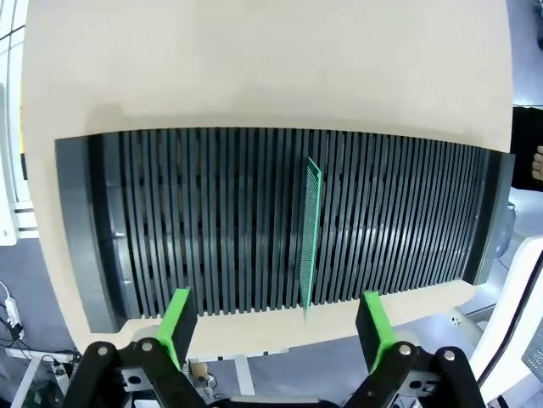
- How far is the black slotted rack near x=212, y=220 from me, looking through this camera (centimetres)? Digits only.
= 26.0
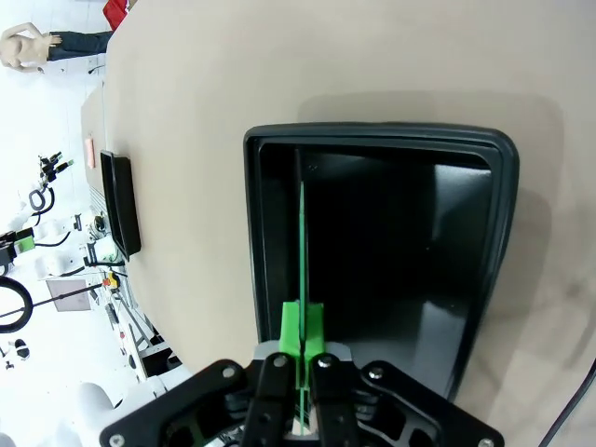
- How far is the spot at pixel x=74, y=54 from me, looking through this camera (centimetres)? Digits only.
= 199.7
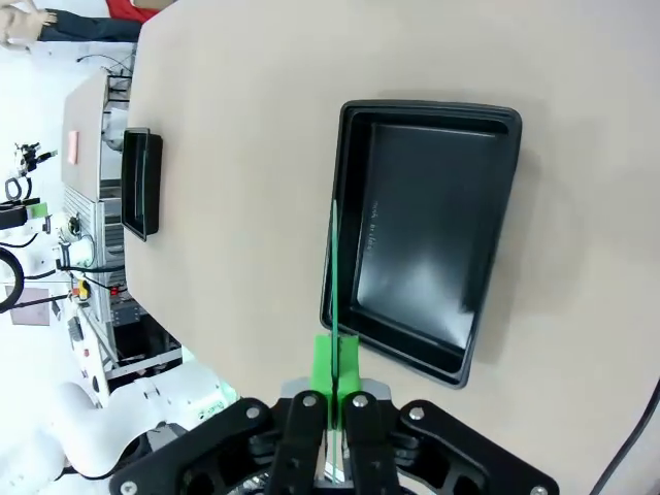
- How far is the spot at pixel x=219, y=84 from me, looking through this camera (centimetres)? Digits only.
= 42.4
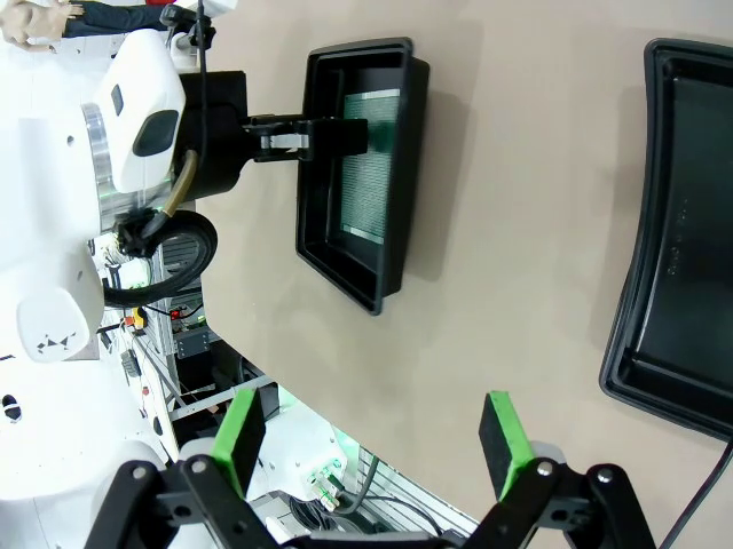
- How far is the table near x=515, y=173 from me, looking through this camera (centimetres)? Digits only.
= 24.0
